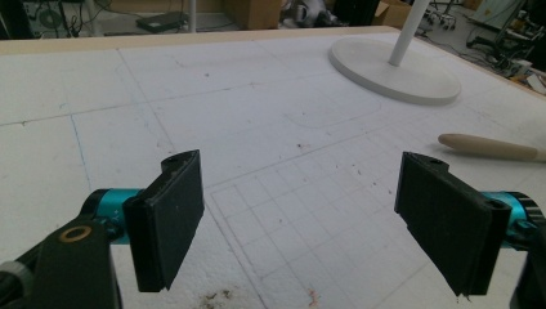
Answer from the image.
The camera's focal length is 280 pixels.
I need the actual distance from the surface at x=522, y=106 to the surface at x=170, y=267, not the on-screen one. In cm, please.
56.5 cm
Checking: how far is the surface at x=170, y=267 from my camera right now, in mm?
74 mm
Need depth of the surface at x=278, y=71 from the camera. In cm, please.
38.0 cm
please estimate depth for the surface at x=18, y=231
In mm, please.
164 mm
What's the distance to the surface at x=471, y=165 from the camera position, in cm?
29.0 cm
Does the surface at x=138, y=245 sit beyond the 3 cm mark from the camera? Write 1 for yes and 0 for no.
1
